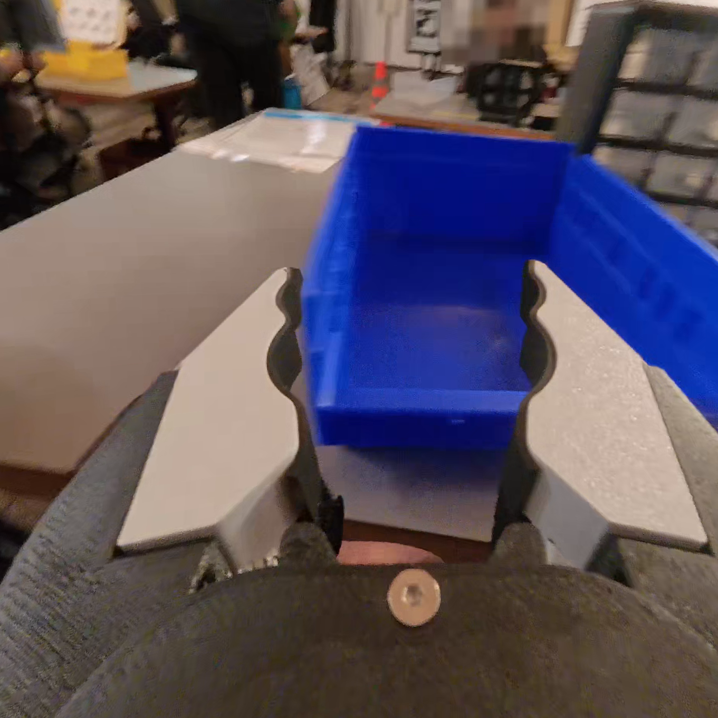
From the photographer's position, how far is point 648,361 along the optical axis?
23.8cm

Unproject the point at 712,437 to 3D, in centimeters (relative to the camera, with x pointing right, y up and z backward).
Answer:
(6.2, -1.3, -6.9)

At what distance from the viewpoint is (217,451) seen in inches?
3.09

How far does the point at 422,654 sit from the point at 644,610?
0.086 feet

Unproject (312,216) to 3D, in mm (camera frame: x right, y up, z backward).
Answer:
(-48, 159, -458)

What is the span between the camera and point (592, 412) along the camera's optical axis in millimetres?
76

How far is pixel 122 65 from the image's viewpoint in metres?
2.166

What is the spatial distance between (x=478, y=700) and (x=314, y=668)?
0.017 meters

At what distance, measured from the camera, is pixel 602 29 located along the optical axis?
0.329 meters

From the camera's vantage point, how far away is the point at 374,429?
19.7 cm

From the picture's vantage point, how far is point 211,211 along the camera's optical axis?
0.456 metres

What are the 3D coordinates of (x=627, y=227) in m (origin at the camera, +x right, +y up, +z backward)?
(0.187, 0.092, -0.264)

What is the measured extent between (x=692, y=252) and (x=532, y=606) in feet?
0.782

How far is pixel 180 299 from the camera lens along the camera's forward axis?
0.341 meters

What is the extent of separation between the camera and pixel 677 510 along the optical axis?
0.061 meters

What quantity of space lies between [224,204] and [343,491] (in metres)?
0.369
